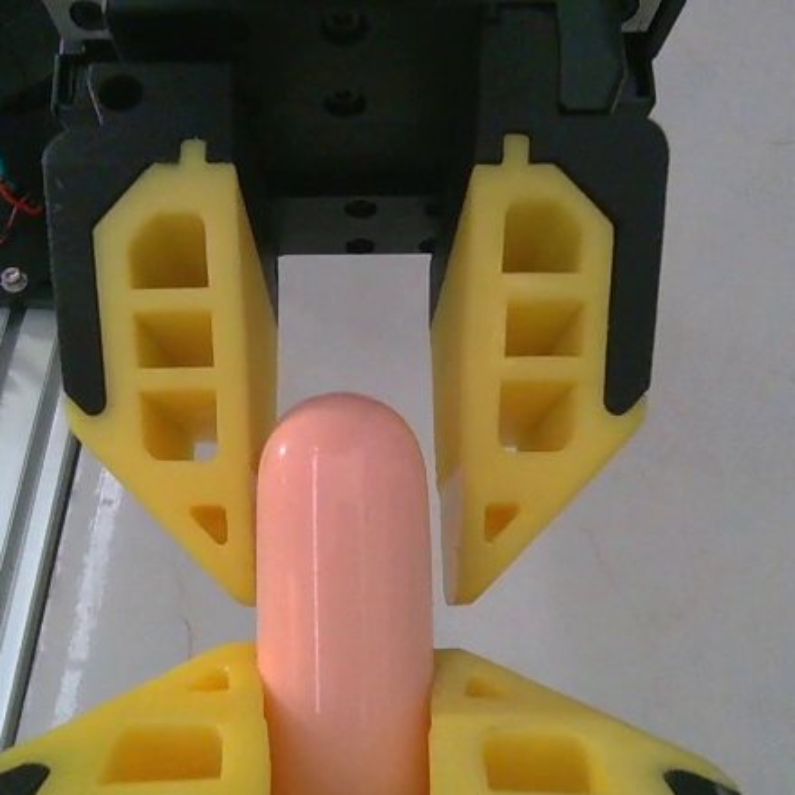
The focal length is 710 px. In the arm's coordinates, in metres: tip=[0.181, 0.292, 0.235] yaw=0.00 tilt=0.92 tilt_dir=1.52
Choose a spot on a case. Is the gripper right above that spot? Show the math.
Case: pixel (344, 597)
Spot straight below the gripper: (353, 687)
Offset right in the picture ≈ -0.002 m
Offset up in the picture ≈ 0.007 m
Picture right, in the arm's axes = (cos(yaw), sin(yaw)) = (cos(0.00), sin(0.00)) = (1.000, 0.000)
Picture up, in the arm's axes = (-sin(yaw), cos(yaw)) = (0.000, 1.000)
Move = offset right × picture right + offset up × picture up = -0.002 × (1.000, 0.000) + 0.007 × (0.000, 1.000) = (-0.002, 0.007) m
Goal = tip + move = (0.181, 0.292) + (-0.002, 0.007) = (0.179, 0.299) m
Distance to move = √((-0.002)² + 0.007²) = 0.007 m
Lined up (within 0.02 m)? 0.007 < 0.02, so yes
